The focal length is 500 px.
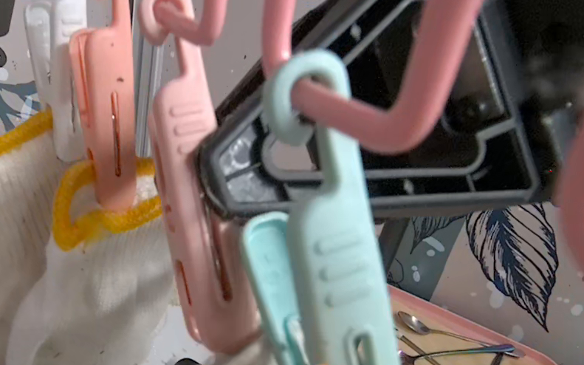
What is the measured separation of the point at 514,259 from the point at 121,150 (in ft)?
2.283

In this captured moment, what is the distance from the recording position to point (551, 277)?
2.443 ft

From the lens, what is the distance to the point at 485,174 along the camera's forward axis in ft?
0.456

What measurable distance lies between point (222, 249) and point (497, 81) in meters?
0.076

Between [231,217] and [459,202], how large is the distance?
0.056 meters

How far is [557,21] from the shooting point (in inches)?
5.48

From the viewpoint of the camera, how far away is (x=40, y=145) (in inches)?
6.60

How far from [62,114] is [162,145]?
0.073 m

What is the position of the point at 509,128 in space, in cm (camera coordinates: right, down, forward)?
(4.8, -1.1, 13.7)

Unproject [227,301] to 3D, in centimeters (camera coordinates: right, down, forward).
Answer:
(-1.5, 2.5, 10.8)

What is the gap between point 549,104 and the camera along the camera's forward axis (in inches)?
5.45

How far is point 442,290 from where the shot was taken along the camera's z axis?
2.591 ft

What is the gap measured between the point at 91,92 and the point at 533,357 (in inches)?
29.30

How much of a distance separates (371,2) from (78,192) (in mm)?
99

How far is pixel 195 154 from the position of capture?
0.109 m

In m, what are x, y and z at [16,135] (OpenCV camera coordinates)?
(-0.101, -0.017, 0.167)

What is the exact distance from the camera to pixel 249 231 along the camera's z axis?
0.101m

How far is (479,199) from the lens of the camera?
133mm

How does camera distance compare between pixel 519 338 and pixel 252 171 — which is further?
pixel 519 338
